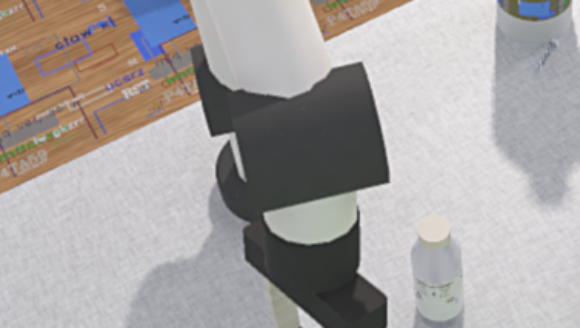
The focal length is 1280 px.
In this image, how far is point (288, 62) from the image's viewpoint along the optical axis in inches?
34.89

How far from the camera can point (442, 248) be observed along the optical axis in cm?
115.7

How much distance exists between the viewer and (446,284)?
3.892 ft

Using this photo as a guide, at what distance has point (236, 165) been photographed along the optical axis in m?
1.359

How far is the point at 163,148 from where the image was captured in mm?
1430

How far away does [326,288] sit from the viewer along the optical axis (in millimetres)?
960

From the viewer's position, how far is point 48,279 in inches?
53.08

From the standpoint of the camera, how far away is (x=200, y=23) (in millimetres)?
1136

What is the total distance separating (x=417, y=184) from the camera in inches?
53.38
